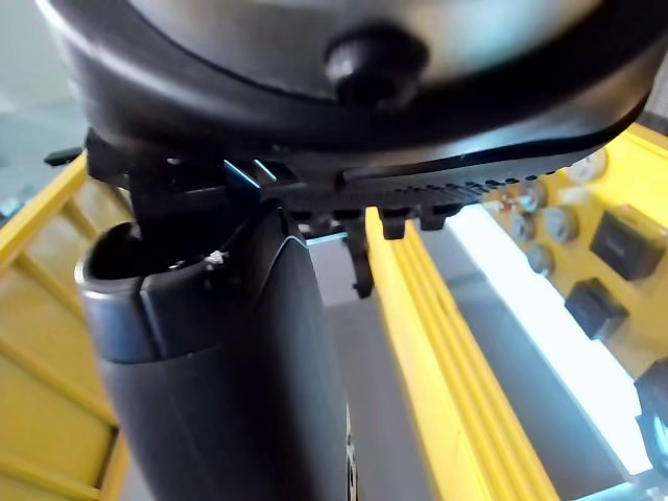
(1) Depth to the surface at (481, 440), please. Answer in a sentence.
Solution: The surface at (481, 440) appears at a camera distance of 22.0 cm.
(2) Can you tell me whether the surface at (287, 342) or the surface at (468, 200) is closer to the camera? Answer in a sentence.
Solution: Of the two, the surface at (287, 342) and the surface at (468, 200), the one nearest the camera is the surface at (287, 342).
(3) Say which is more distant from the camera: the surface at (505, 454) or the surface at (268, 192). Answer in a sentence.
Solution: From the camera's viewpoint, the farther of the surface at (505, 454) and the surface at (268, 192) is the surface at (505, 454).
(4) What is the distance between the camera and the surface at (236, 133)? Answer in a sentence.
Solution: The surface at (236, 133) sits 6.3 cm from the camera.
